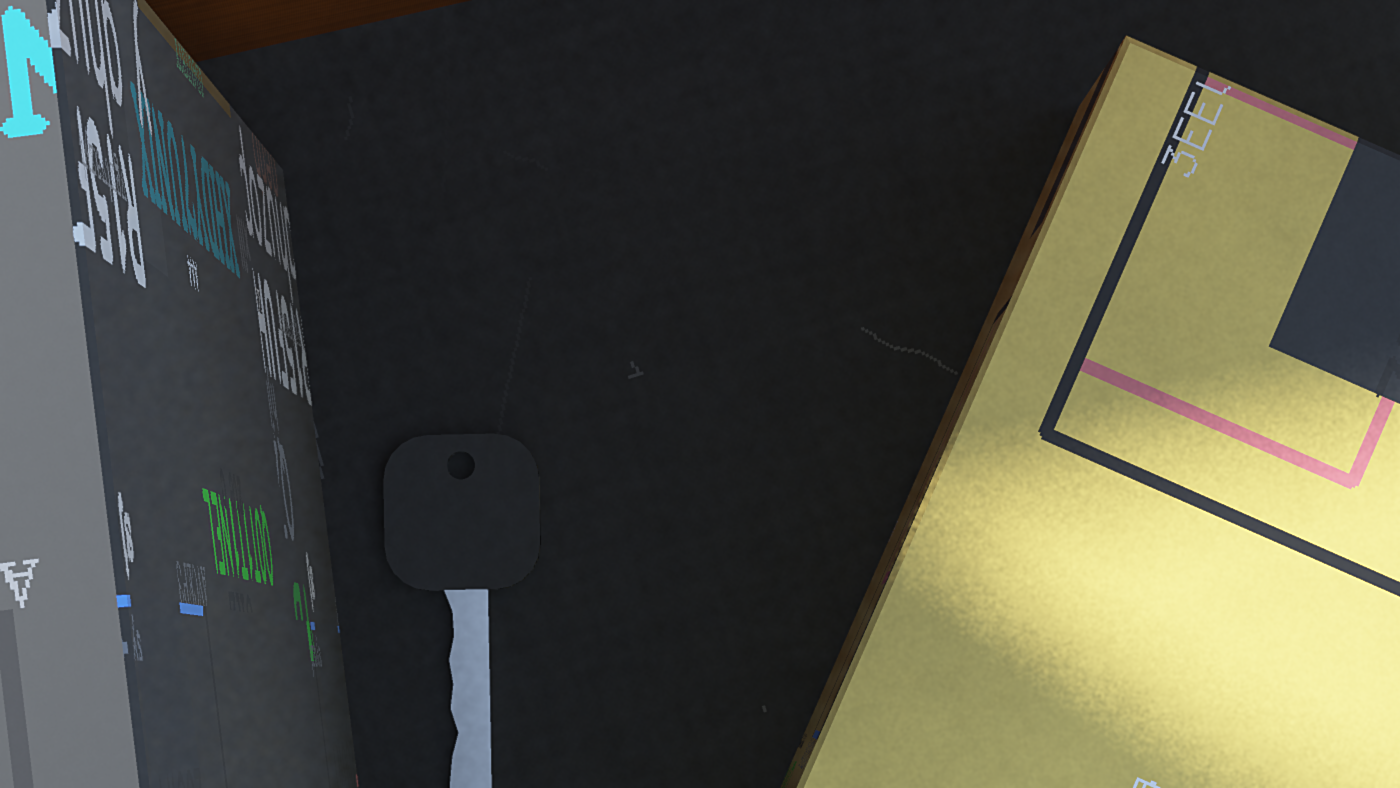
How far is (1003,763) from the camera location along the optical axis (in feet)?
1.692

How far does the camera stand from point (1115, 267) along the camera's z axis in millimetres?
520

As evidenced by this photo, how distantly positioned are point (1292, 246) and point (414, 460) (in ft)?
0.439

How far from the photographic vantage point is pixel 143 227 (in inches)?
16.25

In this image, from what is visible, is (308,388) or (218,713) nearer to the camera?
(218,713)

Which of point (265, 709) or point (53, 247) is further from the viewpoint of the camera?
point (265, 709)

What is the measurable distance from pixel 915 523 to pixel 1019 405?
0.065 feet

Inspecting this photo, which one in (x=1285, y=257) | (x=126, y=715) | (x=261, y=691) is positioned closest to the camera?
(x=126, y=715)

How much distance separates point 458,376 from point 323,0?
0.192 ft

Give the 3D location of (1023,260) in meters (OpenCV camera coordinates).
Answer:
(0.042, -0.017, 0.536)

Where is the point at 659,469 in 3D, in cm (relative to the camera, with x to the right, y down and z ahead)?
(-0.6, 1.1, 58.4)

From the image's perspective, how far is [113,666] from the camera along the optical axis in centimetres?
36.4

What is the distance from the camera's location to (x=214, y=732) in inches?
16.45

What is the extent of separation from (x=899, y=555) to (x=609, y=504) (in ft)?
0.250

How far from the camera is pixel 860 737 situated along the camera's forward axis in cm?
51.6

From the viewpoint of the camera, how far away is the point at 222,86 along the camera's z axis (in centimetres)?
58.8

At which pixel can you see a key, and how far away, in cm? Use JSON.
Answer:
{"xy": [464, 558], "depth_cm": 58.0}

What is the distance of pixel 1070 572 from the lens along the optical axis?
517 millimetres
